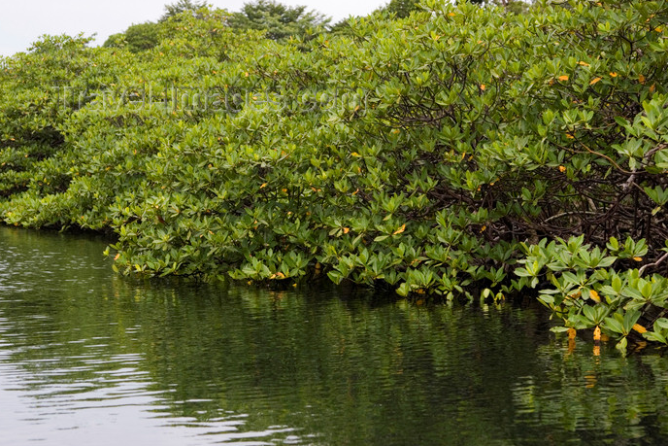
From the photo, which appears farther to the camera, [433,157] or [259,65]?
[259,65]

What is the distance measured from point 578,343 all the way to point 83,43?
842 inches

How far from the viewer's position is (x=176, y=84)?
17.6 metres

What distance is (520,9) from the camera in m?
36.2

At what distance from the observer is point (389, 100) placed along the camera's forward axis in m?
8.96

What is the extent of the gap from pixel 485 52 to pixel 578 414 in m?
5.36

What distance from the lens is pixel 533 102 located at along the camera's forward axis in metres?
8.61

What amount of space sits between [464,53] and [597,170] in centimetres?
194

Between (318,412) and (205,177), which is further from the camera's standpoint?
(205,177)

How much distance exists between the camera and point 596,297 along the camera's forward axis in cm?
647

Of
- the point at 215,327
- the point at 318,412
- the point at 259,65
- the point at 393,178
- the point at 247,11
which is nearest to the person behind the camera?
the point at 318,412

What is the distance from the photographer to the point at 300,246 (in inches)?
429

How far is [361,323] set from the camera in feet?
26.8

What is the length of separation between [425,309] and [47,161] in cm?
1556

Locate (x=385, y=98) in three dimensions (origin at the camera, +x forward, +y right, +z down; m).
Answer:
(8.96, 0.57, -1.38)

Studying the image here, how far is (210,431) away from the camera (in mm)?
4623

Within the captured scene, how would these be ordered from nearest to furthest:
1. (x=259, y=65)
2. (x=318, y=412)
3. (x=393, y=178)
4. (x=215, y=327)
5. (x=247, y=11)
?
(x=318, y=412) → (x=215, y=327) → (x=393, y=178) → (x=259, y=65) → (x=247, y=11)

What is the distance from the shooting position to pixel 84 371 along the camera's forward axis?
6.10 metres

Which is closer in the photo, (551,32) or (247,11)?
(551,32)

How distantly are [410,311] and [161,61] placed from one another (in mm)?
14955

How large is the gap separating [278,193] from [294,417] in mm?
6440

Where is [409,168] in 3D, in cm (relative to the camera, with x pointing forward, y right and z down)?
(978, 91, -66)

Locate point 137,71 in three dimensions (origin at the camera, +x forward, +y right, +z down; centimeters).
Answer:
(2225, -540, -416)
